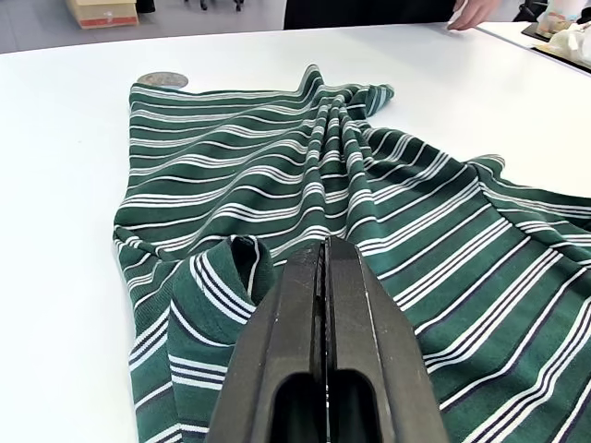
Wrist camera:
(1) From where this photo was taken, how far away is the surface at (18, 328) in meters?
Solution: The distance between the lens and the surface at (18, 328) is 0.137 m.
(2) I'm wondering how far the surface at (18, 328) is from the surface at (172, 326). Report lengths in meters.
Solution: Taking depth into account, the surface at (172, 326) and the surface at (18, 328) are 0.089 m apart.
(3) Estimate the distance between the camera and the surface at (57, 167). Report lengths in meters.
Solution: In camera coordinates, the surface at (57, 167) has a depth of 0.214 m.
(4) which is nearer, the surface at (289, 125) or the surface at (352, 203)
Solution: Of the surface at (289, 125) and the surface at (352, 203), nearest the camera position is the surface at (352, 203).
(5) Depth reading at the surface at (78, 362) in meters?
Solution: Relative to the camera, the surface at (78, 362) sits at a depth of 0.131 m.
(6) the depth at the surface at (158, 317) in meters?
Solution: Seen from the camera, the surface at (158, 317) lies at a depth of 0.133 m.
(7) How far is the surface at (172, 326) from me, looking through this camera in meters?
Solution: The z-distance from the camera to the surface at (172, 326) is 0.118 m.
